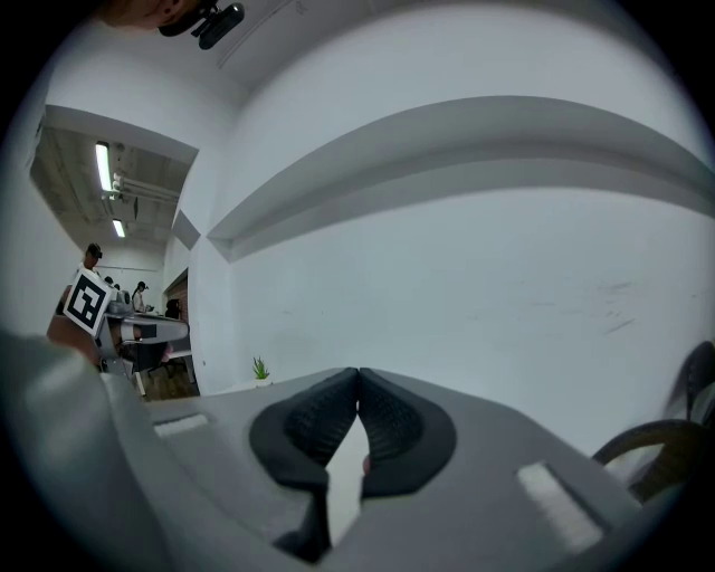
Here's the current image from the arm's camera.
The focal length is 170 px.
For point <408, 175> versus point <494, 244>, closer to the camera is point <494, 244>.
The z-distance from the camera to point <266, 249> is 28.4 inches.
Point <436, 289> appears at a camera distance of 15.5 inches.
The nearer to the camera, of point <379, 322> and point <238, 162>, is point <379, 322>.
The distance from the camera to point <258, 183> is 20.1 inches.
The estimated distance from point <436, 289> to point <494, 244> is 7.2 inches.
